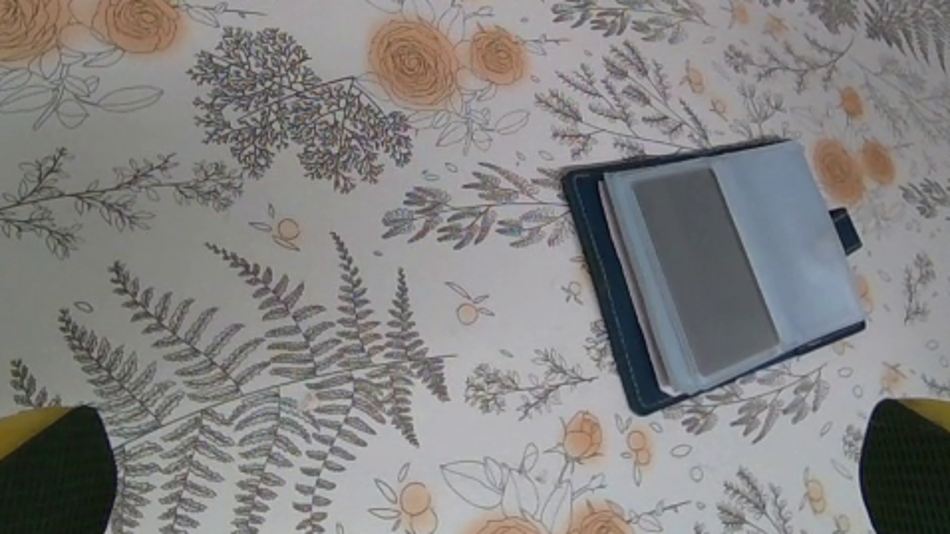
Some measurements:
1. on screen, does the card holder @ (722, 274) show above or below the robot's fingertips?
above
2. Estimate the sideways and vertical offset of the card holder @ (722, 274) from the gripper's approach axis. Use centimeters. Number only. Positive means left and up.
-11.0, -12.6
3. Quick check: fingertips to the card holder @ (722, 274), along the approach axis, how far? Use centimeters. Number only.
21.7
